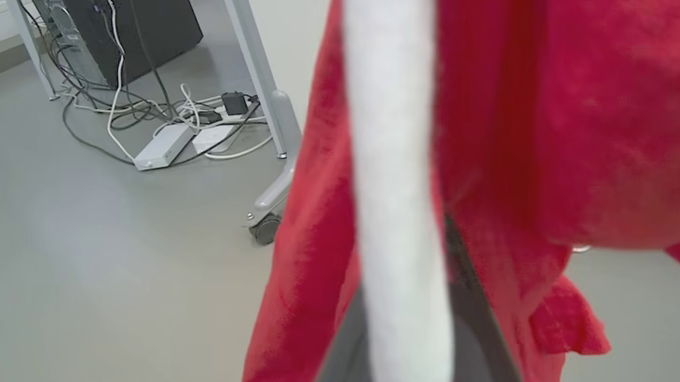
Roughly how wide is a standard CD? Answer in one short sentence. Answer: A standard CD is about 12 centimetres across.
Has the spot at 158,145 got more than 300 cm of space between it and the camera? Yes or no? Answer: no
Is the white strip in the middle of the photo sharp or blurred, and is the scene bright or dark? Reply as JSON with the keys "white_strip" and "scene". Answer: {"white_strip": "blurred", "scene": "bright"}
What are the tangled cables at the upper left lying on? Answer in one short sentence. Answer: The tangled cables are lying on the grey floor.
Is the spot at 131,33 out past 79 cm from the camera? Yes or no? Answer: yes
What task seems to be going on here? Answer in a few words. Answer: Possibly handling red cloth
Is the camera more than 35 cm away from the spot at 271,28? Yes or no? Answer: yes
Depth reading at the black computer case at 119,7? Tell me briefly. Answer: About 178.9 cm from the camera.
